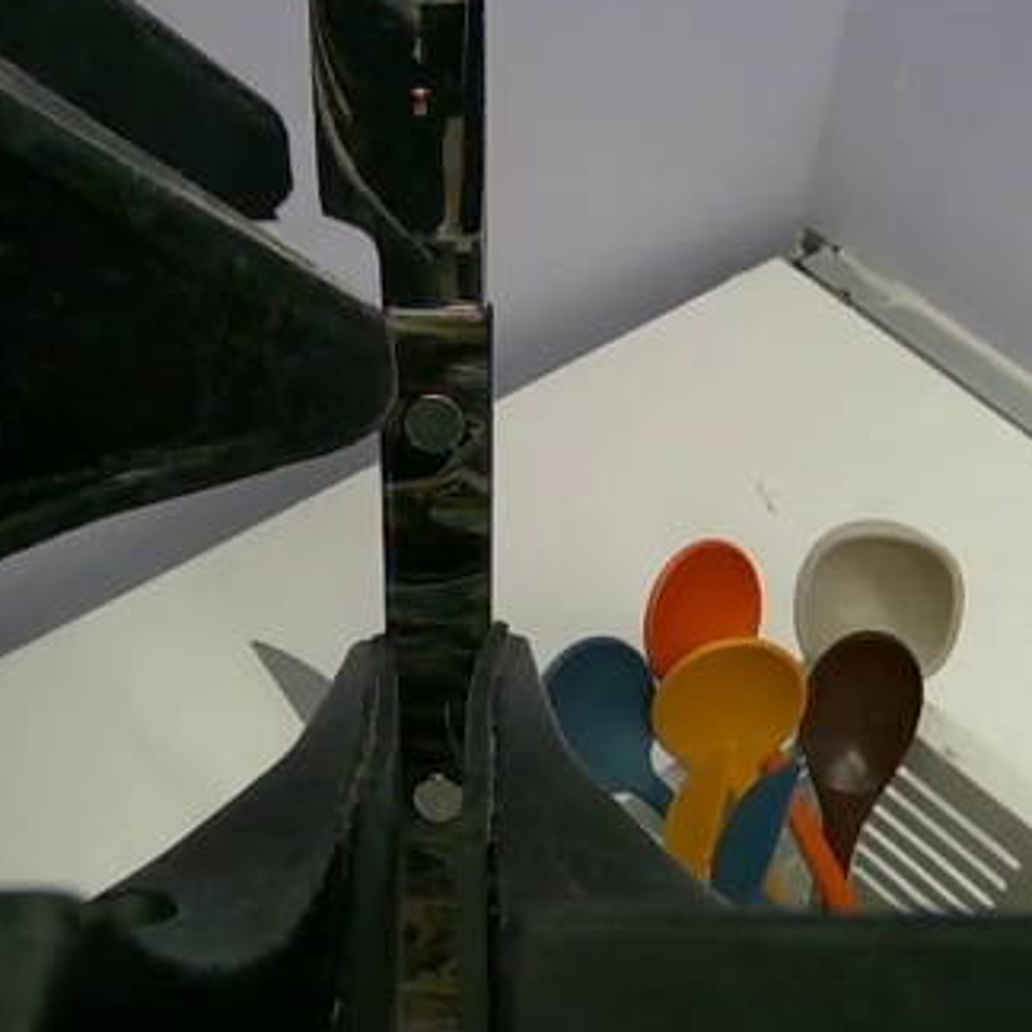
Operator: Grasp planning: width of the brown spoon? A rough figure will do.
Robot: Roughly 28 mm.
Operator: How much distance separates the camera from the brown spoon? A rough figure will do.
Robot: Roughly 340 mm.
